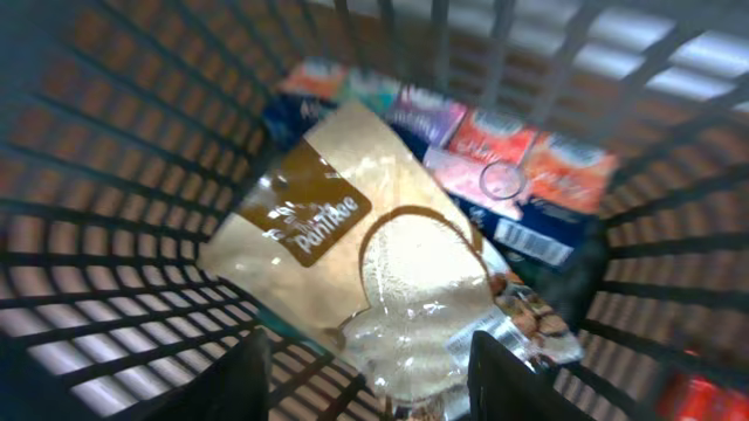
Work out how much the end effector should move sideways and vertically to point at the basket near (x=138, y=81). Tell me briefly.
Translate 17.3 centimetres left and 4.2 centimetres up.

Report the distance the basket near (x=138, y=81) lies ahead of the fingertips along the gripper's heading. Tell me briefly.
21.9 centimetres from the fingertips.

